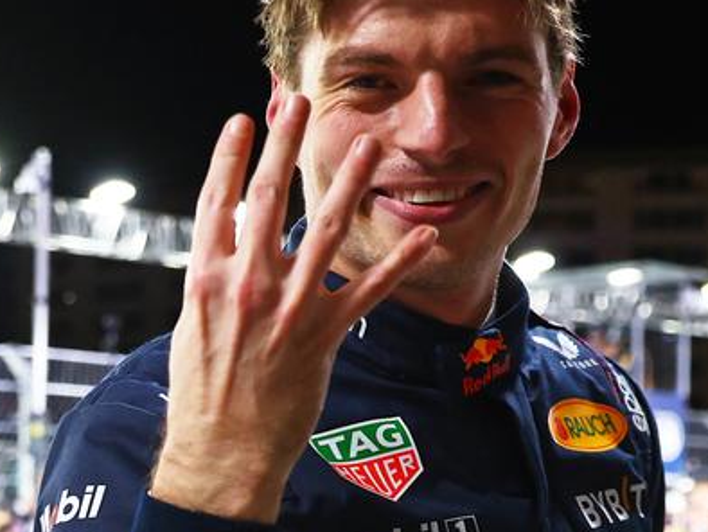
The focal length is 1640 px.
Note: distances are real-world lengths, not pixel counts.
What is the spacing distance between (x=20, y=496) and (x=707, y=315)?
1226 cm

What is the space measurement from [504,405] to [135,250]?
18.2 metres

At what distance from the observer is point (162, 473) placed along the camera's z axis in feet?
4.76

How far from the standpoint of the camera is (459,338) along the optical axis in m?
1.98

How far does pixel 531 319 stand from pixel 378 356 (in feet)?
1.61

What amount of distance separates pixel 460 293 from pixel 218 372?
629 millimetres

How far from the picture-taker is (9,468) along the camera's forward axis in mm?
12940

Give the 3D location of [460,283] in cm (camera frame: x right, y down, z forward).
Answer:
(13, 2, 195)

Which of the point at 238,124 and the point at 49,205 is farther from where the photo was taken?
the point at 49,205

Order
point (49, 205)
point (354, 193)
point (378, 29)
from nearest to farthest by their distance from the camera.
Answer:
point (354, 193)
point (378, 29)
point (49, 205)

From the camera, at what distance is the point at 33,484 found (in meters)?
12.5

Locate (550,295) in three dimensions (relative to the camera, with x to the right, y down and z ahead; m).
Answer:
(2.60, 0.39, 21.60)

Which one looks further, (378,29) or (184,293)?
(378,29)

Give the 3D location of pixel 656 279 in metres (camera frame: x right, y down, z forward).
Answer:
(3.70, 0.17, 19.94)

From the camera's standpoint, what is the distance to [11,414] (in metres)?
13.0

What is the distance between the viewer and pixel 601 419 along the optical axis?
2.25m

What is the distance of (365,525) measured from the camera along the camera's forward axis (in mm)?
1806

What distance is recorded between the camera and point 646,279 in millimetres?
19716

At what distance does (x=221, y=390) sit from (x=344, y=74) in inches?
23.1

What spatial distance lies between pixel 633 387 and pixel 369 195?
74 centimetres

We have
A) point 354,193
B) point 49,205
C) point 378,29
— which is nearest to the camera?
point 354,193

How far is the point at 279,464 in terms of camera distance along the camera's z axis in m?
1.42

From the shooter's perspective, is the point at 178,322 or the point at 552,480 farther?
the point at 552,480
